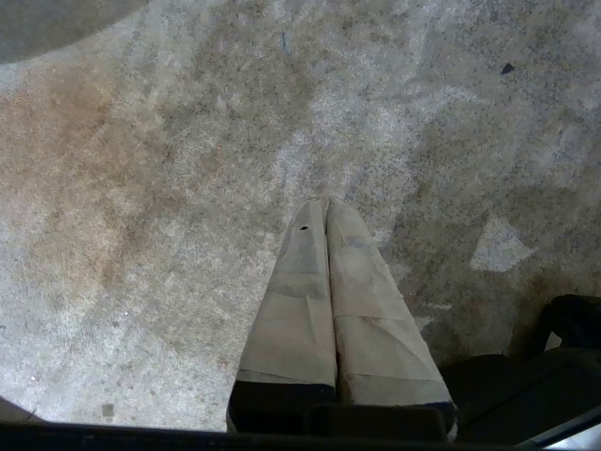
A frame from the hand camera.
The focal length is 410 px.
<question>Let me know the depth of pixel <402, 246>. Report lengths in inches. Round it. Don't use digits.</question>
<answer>Twenty inches.</answer>
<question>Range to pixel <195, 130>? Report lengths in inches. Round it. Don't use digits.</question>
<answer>Nineteen inches.</answer>
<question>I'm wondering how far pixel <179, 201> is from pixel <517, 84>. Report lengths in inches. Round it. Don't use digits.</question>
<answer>Sixteen inches.</answer>
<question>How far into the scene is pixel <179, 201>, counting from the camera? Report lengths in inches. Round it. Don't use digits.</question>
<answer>Nineteen inches.</answer>
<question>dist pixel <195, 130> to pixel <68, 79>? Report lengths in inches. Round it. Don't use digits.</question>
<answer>Six inches.</answer>
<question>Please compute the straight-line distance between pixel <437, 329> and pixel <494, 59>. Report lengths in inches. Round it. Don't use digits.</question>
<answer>Thirteen inches.</answer>
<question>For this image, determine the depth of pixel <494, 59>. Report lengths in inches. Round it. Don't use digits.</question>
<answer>Eighteen inches.</answer>
